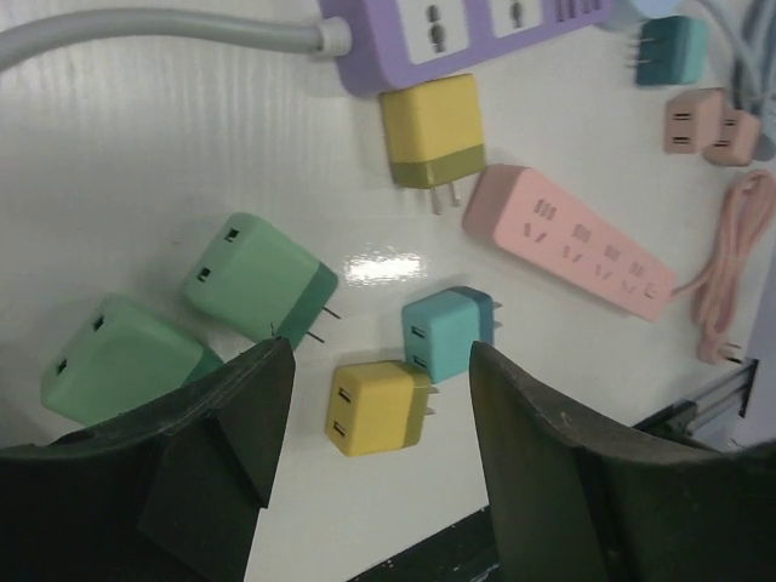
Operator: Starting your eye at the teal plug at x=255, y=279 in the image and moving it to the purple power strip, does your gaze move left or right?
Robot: right
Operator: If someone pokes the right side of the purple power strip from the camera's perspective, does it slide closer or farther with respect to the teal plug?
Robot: closer
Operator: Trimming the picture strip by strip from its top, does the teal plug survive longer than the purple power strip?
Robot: yes
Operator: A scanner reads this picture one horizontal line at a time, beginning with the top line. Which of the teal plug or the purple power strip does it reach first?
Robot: the purple power strip
